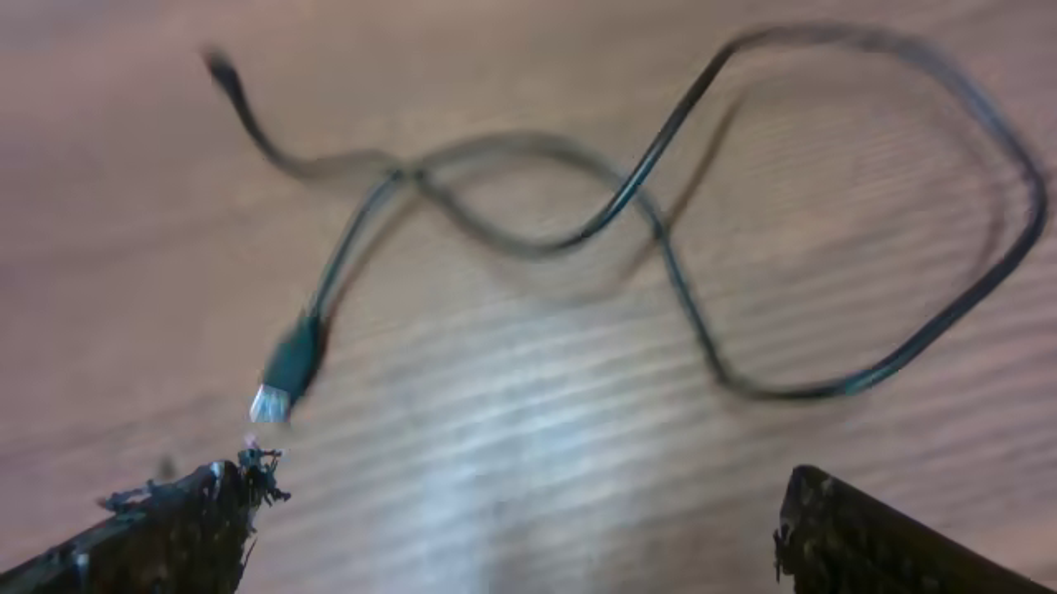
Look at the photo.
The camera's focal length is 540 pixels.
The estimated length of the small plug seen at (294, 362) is 5.2 cm.
